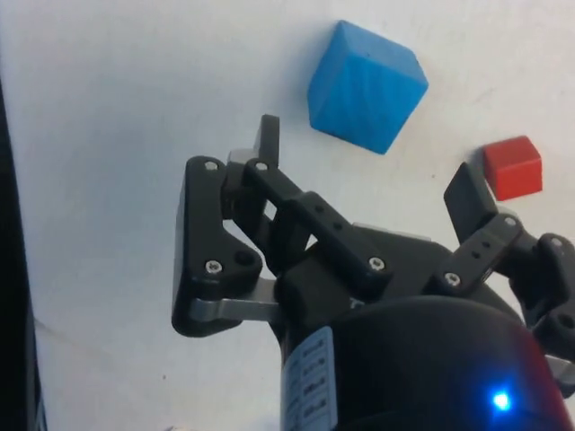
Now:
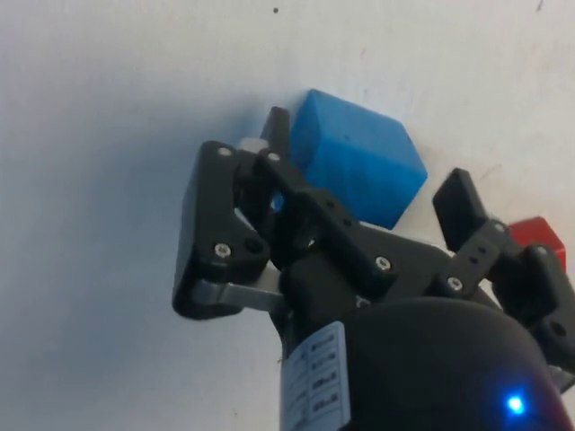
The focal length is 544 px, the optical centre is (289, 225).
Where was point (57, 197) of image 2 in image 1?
[136, 107]
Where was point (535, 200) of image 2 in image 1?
[520, 122]
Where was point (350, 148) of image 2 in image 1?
[370, 62]
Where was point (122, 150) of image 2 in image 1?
[189, 68]
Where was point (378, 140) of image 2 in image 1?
[392, 59]
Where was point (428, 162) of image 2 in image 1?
[433, 85]
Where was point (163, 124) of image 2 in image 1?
[222, 47]
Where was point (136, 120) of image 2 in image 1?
[201, 43]
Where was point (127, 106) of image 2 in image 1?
[195, 31]
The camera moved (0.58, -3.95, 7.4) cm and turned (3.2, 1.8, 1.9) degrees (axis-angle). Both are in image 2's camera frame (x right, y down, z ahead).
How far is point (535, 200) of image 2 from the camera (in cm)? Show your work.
Match in image 1: (520, 122)
Lens distortion: small
Without the rotation = (520, 122) rotated by (-3.2, -1.8, -1.9) degrees = (495, 147)
Shift in y = 147 - 200 = -53 px
Pixels from centre = 147 - 225 = -78 px
Depth = (focal length * move down - pixels from centre * move ahead) / shift = (544 * (-3.95) - (-78) * 7.4) / (-53) = (-2148.8 - (-577.2)) / (-53) = -1571.6 / (-53) = 29.7 cm
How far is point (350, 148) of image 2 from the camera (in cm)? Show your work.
Match in image 1: (370, 62)
Lens distortion: small
Without the rotation = (370, 62) rotated by (-3.2, -1.8, -1.9) degrees = (347, 93)
Shift in y = 93 - 148 = -55 px
Pixels from centre = 93 - 225 = -132 px
Depth = (focal length * move down - pixels from centre * move ahead) / shift = (544 * (-3.95) - (-132) * 7.4) / (-55) = (-2148.8 - (-976.8)) / (-55) = -1172 / (-55) = 21.3 cm
